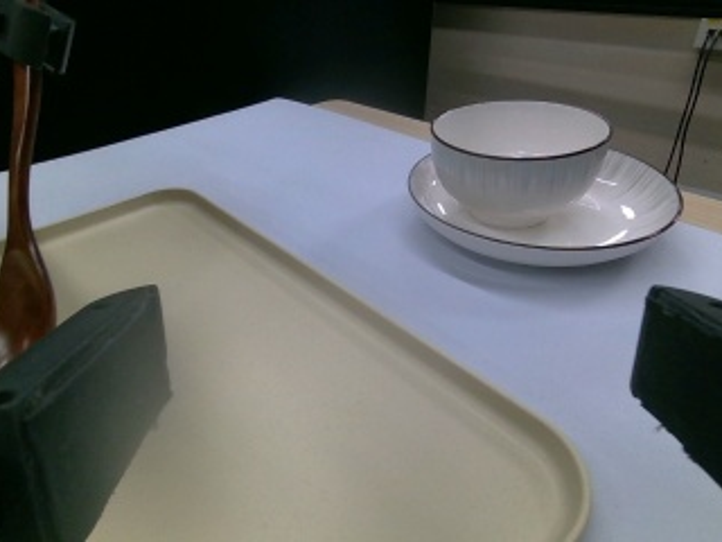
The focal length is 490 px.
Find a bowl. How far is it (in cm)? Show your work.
Pixel: (544, 163)
Opposite edges: (434, 164), (601, 164)
Size in the image = 601 − 434 = 167 px
Physical size ≈ 10.0 cm
Depth = focal length × physical size / size in the image = 490 × 10.0 / 167 = 29.3 cm
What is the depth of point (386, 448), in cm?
20.6
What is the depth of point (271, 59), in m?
1.020
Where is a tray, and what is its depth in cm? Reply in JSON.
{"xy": [330, 436], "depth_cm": 21.2}
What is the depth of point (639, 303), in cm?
28.0
